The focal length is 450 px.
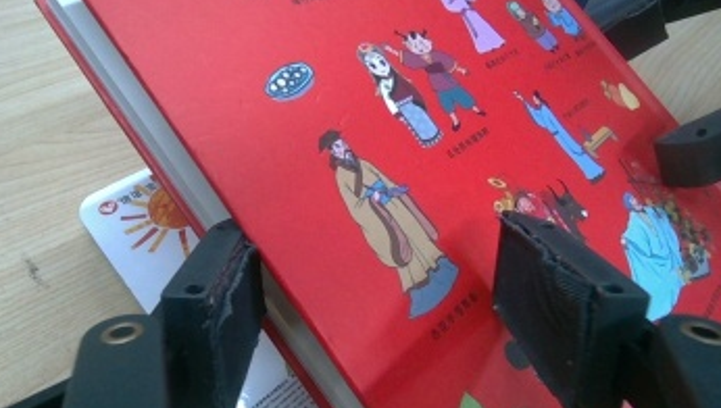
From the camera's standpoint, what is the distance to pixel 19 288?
0.148 m

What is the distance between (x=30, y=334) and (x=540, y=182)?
0.538 ft

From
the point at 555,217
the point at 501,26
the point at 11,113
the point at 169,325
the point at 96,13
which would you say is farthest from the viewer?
the point at 11,113

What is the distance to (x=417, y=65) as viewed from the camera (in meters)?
0.122

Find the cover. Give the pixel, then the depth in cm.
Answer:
(328,65), 10.7 cm

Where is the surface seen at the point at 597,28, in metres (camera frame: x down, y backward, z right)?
(-0.071, -0.191, 0.095)

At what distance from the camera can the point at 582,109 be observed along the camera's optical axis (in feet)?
0.512

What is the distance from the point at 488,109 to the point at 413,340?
0.072 meters

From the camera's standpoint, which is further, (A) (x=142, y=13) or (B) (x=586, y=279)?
(A) (x=142, y=13)

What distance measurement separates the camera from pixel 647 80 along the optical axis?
31.2 cm

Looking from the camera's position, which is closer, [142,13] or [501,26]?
[142,13]

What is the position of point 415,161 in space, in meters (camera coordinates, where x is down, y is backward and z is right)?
(-0.010, -0.104, 0.012)

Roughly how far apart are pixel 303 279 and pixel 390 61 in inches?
2.55

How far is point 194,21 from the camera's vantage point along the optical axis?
9.8 cm

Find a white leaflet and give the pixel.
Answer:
(144, 215)

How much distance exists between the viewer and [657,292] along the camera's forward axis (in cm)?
12.4

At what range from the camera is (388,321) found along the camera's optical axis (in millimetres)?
84

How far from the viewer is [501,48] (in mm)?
149

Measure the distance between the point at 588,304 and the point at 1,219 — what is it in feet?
0.647
